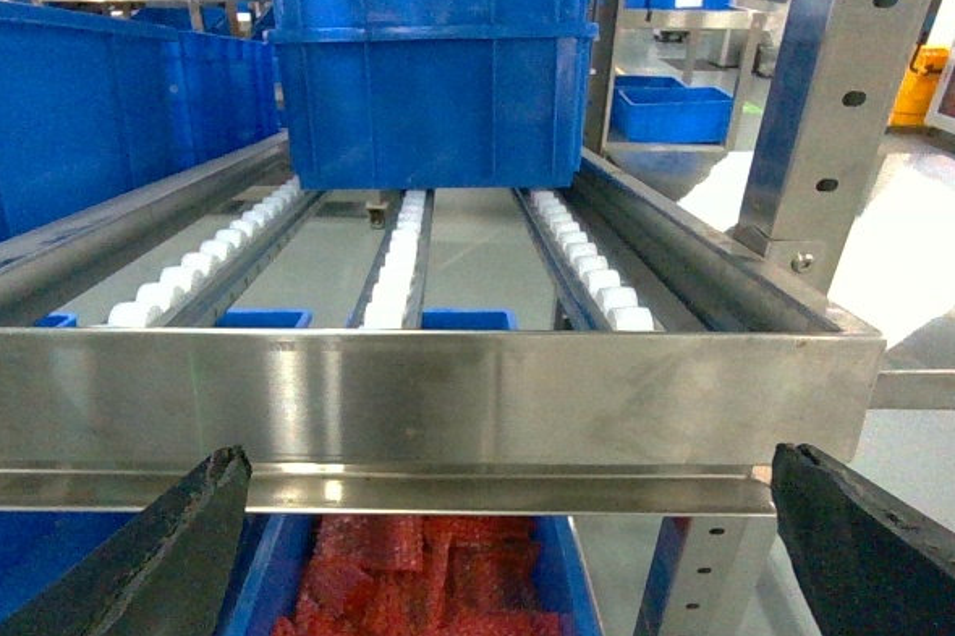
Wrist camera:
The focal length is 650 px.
Prompt: Please give the three-axis offset from the jaws to the perforated steel post @ (842, 72). Use centimeters. Roughly is fine.
Response: The move is 19 centimetres to the right, 2 centimetres up and 29 centimetres forward.

Prompt: What's the approach-axis offset to the rail @ (407, 395) from the fingertips, in centimeters? Roughly is fine.
Response: 16 centimetres in the pointing direction.

Prompt: Tell me the sideways distance I'd have to cover to line up with the rail @ (407, 395). Use centimeters. Roughly is fine.
Response: Probably 3 centimetres to the left.

